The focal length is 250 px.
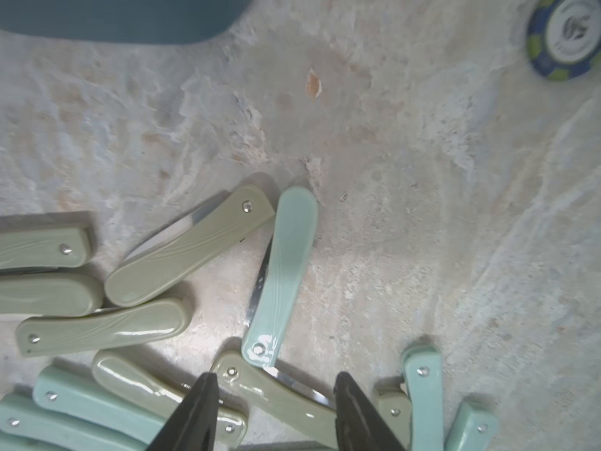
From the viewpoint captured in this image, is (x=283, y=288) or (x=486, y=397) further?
(x=486, y=397)

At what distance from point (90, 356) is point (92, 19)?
172 mm

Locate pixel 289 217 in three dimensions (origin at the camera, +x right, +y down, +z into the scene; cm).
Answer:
(-0.7, -0.4, 13.7)

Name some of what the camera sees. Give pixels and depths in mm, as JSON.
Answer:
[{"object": "teal fruit knife", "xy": [282, 273], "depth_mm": 142}]

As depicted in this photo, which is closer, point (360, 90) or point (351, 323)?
point (360, 90)

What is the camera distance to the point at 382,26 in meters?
0.133

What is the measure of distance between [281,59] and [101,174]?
110 millimetres

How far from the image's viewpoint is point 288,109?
0.134 meters

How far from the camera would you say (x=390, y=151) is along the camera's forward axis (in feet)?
0.471

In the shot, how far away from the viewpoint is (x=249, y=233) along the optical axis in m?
0.135

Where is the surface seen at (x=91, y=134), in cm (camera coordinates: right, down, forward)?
(-10.9, -4.4, 12.3)

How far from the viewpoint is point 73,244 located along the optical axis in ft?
0.404

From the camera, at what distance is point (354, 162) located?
0.467 feet

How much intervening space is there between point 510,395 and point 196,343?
0.206m

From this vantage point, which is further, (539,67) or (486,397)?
(486,397)

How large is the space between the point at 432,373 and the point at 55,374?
229 mm

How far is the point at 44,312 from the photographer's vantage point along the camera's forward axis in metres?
0.129

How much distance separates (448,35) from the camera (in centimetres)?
13.8
